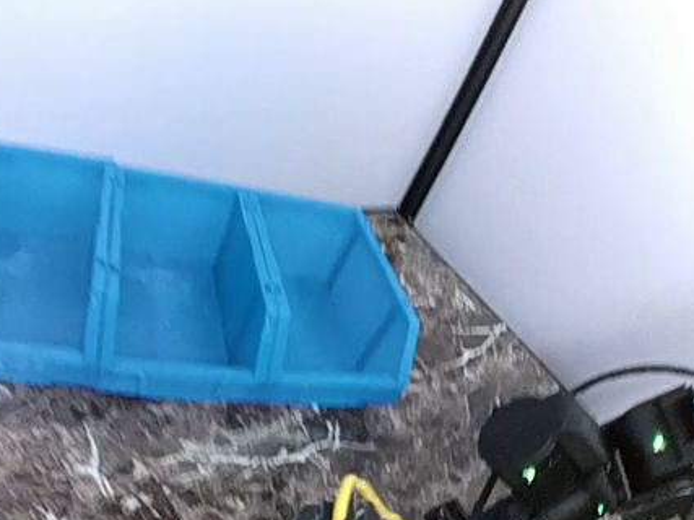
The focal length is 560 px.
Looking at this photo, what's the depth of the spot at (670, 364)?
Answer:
705 millimetres
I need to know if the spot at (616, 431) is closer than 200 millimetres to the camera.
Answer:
no
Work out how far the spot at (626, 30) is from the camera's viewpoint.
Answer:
711 millimetres
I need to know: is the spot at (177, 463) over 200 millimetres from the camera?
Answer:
yes
